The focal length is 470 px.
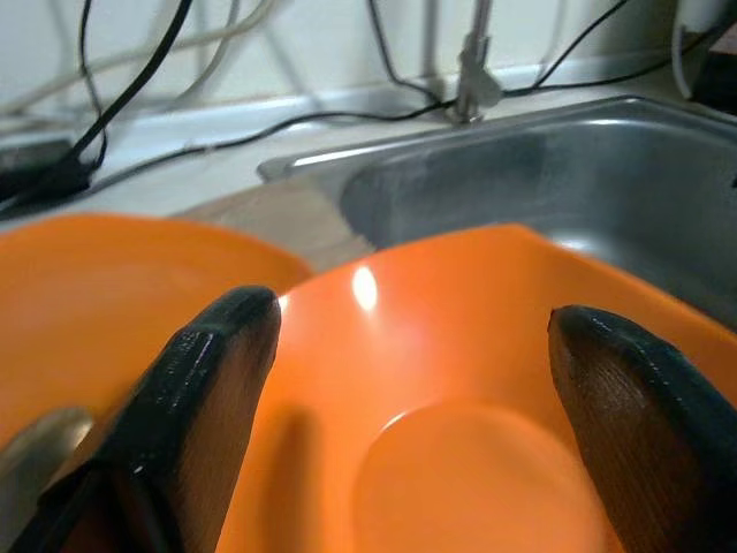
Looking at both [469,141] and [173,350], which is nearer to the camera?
[173,350]

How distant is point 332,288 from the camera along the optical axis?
0.204 m

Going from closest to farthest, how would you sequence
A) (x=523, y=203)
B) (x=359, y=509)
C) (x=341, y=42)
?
1. (x=359, y=509)
2. (x=341, y=42)
3. (x=523, y=203)

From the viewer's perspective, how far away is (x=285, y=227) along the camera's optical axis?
13.43 inches

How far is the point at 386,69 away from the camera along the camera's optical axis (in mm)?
542

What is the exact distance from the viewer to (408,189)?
499mm

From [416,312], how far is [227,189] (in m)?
0.259

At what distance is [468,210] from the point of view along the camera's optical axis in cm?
56.3

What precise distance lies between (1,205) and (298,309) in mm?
308

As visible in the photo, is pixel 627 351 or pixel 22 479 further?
pixel 22 479

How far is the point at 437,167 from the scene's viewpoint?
50.8 cm

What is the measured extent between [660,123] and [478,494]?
57.6 cm

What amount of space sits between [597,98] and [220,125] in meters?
0.502

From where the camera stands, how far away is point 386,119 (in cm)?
54.3

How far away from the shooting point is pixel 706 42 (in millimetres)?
590

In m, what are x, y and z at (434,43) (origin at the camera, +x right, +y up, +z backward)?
(0.073, 0.280, -0.553)

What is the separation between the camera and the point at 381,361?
0.206m

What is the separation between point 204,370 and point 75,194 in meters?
0.399

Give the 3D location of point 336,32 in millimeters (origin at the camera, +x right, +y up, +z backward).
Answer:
(-38, 259, -491)

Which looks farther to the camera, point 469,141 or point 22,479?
point 469,141

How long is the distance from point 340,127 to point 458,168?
0.462 ft

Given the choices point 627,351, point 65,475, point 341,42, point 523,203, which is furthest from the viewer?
point 523,203

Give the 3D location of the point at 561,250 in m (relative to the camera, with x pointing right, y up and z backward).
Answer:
(0.082, 0.012, -0.205)
